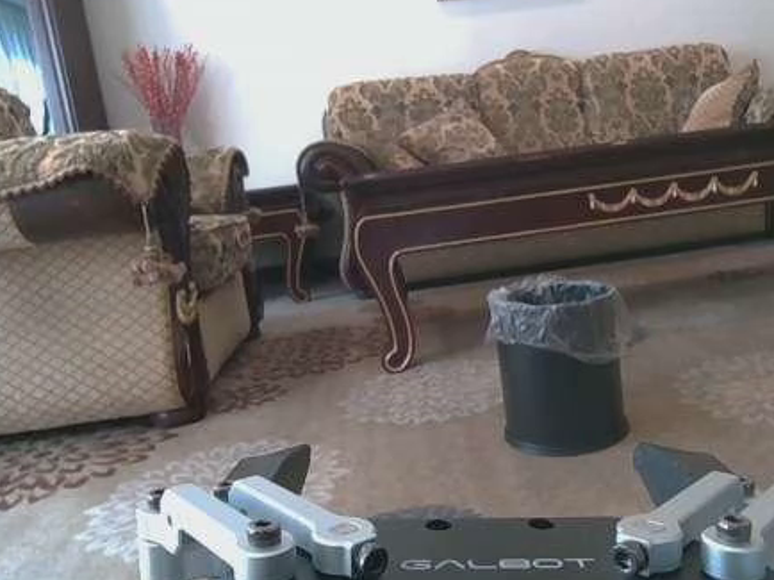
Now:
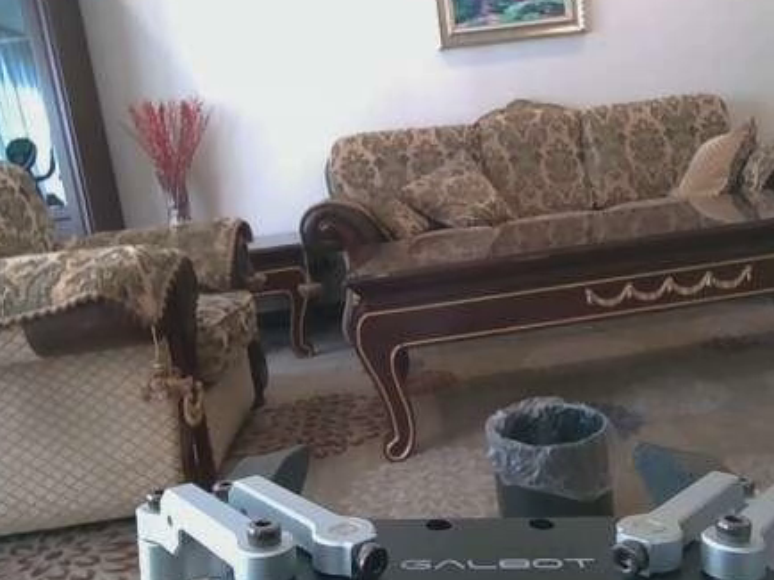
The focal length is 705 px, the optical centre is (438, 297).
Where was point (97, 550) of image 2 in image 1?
[87, 449]
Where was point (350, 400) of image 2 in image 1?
[348, 331]
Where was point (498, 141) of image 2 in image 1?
[497, 90]
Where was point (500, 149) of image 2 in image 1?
[499, 97]
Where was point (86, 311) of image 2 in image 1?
[74, 187]
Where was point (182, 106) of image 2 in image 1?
[177, 55]
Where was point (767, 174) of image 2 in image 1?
[770, 113]
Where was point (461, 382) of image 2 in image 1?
[460, 314]
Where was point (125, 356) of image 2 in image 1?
[115, 247]
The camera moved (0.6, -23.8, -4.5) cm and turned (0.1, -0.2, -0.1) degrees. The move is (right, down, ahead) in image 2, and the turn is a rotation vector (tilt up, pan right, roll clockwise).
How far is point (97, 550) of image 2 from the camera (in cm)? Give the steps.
Same point in image 1: (87, 449)
Lens distortion: small
Without the rotation = (87, 449) rotated by (-0.1, 0.2, 0.1) degrees = (90, 449)
Disparity in y = 449 - 550 = -101 px
Pixels from centre = 449 - 297 = 152 px
Depth = (focal length × move down - pixels from centre × move ahead) / disparity = (705 × (-23.8) - 152 × (-4.5)) / (-101) = (-16779 - (-684)) / (-101) = -16095 / (-101) = 159.4 cm
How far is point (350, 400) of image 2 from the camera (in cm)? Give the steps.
Same point in image 1: (348, 331)
Lens distortion: small
Without the rotation = (348, 331) rotated by (-0.1, 0.2, 0.1) degrees = (350, 332)
Disparity in y = 332 - 400 = -68 px
Pixels from centre = 332 - 297 = 35 px
Depth = (focal length × move down - pixels from centre × move ahead) / disparity = (705 × (-23.8) - 35 × (-4.5)) / (-68) = (-16779 - (-157.5)) / (-68) = -16621.5 / (-68) = 244.4 cm
